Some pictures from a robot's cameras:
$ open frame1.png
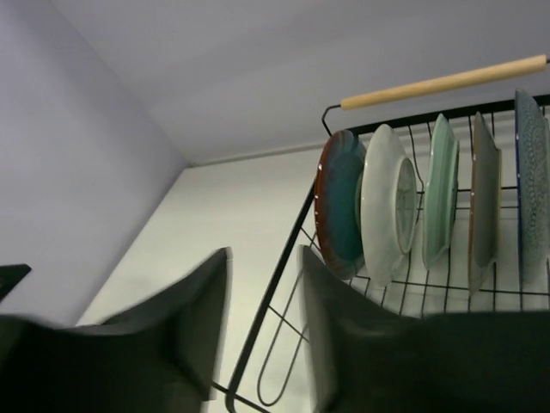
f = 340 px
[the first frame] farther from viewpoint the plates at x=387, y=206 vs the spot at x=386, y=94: the spot at x=386, y=94
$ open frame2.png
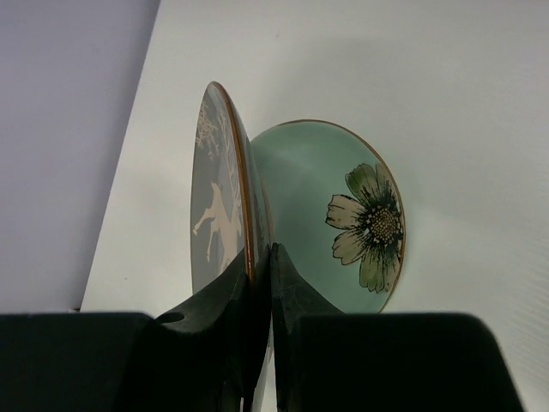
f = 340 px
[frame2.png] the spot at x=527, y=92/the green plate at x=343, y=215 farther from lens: the green plate at x=343, y=215
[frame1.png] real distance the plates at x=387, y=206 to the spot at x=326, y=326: 31.2cm
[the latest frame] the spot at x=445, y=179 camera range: 23.8cm
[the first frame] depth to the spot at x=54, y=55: 78.5cm
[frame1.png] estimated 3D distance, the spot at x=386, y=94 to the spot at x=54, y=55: 76.9cm
